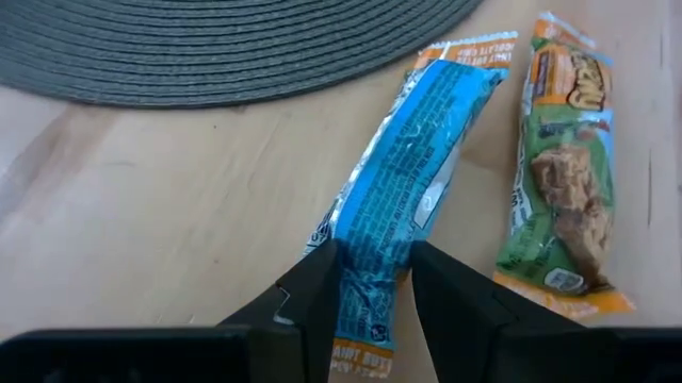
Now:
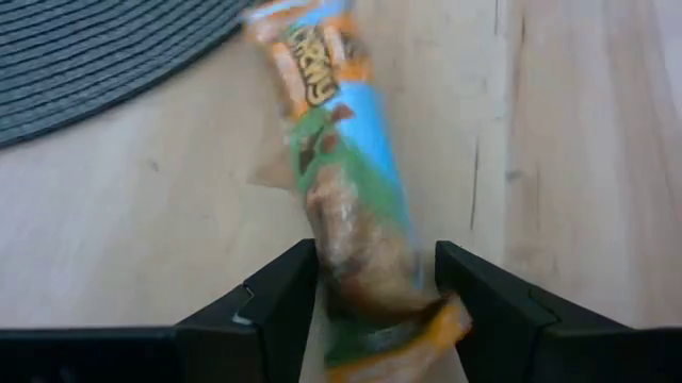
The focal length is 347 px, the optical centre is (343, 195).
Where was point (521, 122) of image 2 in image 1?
out of view
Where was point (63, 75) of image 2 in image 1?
[308, 51]
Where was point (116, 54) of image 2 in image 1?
[348, 40]
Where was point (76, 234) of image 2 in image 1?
[323, 178]
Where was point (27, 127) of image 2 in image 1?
[285, 88]
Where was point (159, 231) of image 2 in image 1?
hidden
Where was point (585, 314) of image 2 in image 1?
on the gripper
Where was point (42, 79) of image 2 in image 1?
[292, 52]
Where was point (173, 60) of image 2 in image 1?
[395, 51]
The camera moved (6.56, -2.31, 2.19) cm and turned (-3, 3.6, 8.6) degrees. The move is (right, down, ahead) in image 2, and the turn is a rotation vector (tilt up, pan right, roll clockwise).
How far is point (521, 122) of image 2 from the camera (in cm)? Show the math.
In image 1: out of view, so can't triangulate
Depth: about 13.3 cm
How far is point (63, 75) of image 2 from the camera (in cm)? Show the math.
In image 1: (308, 51)
Lens distortion: small
Without the rotation = (308, 51) rotated by (3, -3.6, -8.6) degrees = (261, 36)
Shift in x = 261 - 63 = 198 px
Pixels from centre = 261 - 343 = -82 px
Depth = (focal length * move right - pixels from centre * move ahead) / shift = (347 * 6.56 - (-82) * 2.19) / 198 = (2276.32 - (-179.58)) / 198 = 2455.9 / 198 = 12.4 cm
